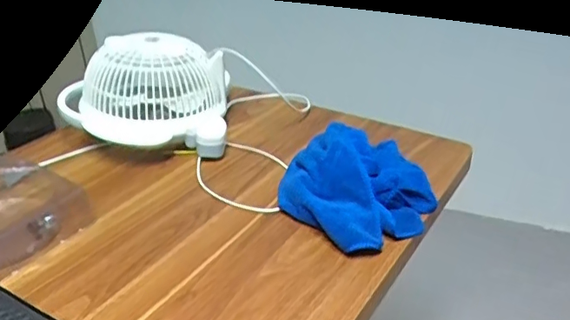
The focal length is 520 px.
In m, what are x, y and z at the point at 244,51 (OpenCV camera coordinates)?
(-0.091, -0.245, 1.169)

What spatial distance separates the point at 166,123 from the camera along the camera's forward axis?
0.787 metres

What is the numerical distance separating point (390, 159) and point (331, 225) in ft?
0.487

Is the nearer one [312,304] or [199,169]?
[312,304]

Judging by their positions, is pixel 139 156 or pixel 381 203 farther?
pixel 139 156

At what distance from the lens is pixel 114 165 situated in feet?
2.579

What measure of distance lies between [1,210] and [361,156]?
0.479 meters

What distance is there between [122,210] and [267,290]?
247 mm

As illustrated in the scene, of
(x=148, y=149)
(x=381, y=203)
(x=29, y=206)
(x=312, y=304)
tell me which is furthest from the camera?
(x=148, y=149)

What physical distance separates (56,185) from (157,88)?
21.0 cm

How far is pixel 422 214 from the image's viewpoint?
2.096ft

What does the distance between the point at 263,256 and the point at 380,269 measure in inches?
5.11

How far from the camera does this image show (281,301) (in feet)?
1.724

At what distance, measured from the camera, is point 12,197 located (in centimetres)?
71.4

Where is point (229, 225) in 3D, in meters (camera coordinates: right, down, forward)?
(-0.069, 0.082, 0.647)

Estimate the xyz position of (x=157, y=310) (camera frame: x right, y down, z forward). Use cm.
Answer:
(-12.8, 15.1, 51.8)

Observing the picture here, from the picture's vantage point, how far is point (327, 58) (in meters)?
0.900

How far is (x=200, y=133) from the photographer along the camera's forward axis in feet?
2.585

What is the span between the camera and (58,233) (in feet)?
2.086

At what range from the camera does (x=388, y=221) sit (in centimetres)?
60.6

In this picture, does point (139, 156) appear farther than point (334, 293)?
Yes

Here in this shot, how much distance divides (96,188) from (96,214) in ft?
0.202

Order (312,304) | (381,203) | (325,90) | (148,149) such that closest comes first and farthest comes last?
(312,304)
(381,203)
(148,149)
(325,90)
